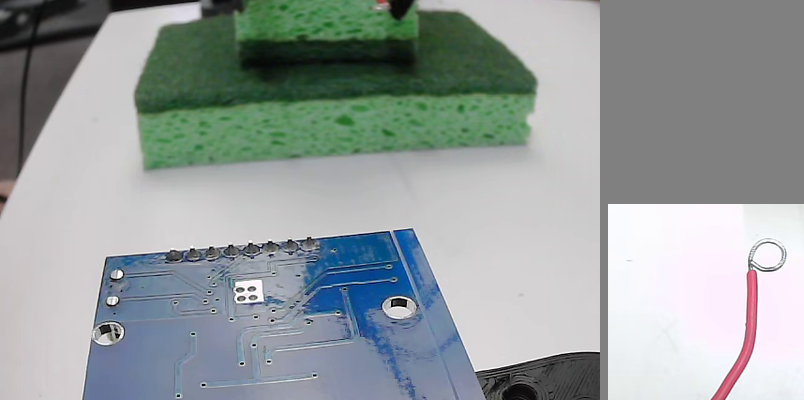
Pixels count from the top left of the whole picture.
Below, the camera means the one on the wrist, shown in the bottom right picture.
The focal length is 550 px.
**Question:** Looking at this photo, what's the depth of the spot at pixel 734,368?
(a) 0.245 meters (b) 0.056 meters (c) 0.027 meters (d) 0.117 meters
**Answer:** a

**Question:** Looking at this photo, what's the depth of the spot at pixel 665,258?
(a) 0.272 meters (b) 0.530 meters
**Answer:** a

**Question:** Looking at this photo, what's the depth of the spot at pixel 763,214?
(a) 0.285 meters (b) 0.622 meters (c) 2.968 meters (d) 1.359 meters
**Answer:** a

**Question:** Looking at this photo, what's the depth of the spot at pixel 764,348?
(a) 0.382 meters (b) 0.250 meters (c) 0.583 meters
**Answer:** b

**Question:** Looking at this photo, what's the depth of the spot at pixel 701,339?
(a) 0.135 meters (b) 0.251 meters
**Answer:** b

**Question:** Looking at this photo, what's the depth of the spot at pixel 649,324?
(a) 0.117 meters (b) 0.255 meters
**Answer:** b

